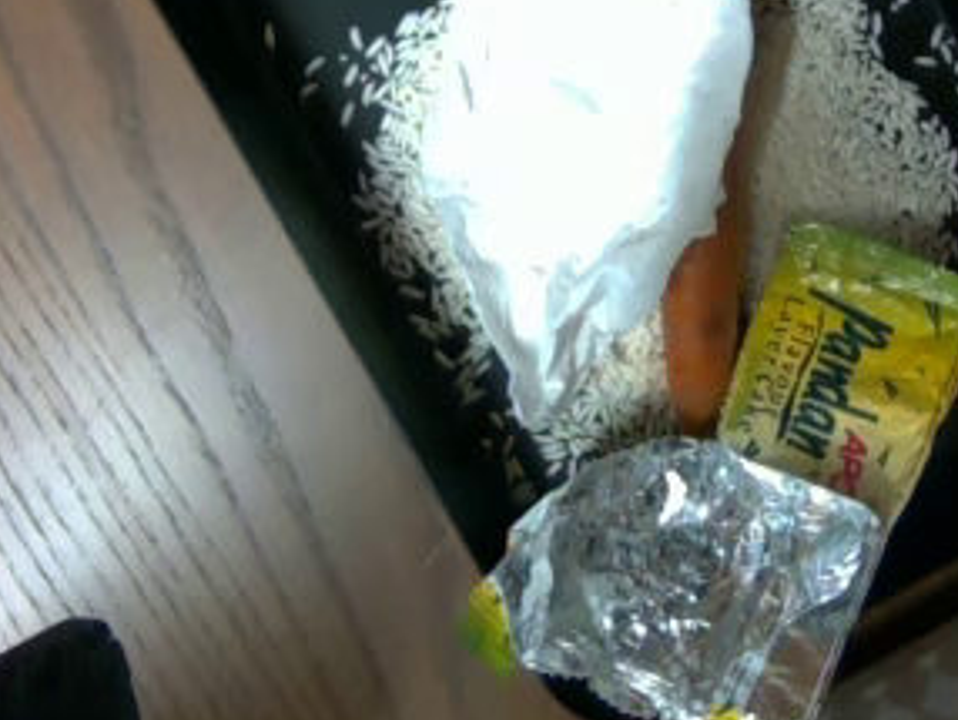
breadth of the foil wrapper	8.0 cm
the foil wrapper distance from lens	25.8 cm
